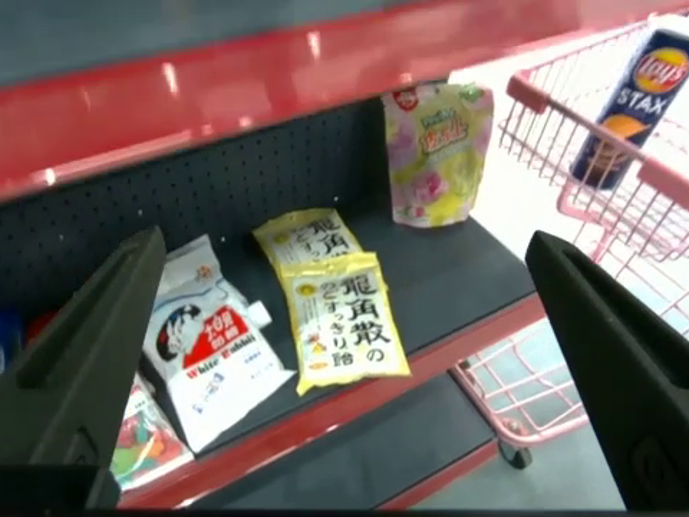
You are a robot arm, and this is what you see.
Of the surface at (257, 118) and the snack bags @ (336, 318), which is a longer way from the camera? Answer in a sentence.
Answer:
The farther one is the snack bags @ (336, 318).
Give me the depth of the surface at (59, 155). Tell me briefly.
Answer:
Depth: 19.8 centimetres.
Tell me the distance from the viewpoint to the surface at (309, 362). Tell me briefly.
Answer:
54.4 centimetres.
